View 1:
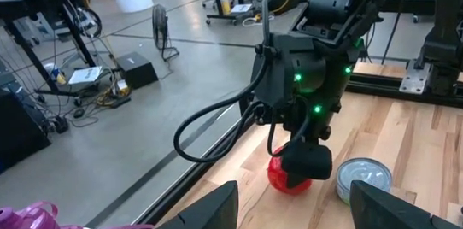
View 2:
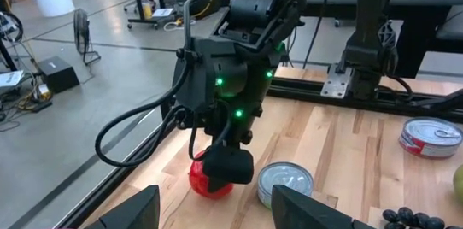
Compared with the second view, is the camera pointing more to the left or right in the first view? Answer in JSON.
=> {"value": "left"}
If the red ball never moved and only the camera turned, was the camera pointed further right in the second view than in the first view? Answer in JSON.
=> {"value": "yes"}
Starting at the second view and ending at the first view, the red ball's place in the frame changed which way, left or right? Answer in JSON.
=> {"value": "right"}
